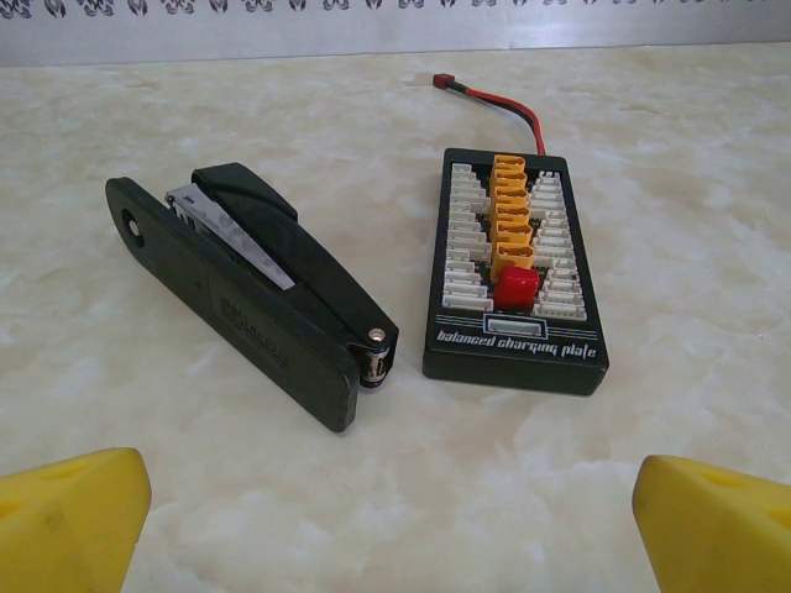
[request] How broad is the black balanced charging plate at <513, 278>, in mm? Leave out the unit.
[reply] 67
